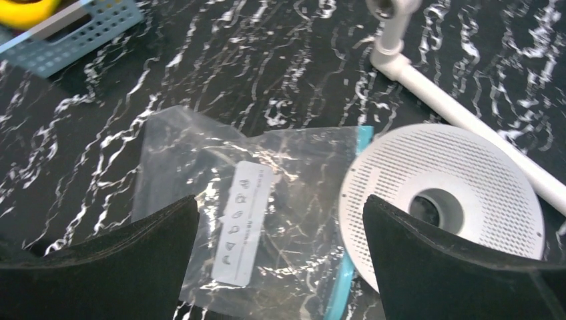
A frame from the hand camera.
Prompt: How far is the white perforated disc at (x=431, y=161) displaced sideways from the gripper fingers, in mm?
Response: That's 163 mm to the right.

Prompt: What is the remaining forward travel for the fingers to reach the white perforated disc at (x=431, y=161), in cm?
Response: Around 11.7 cm forward.

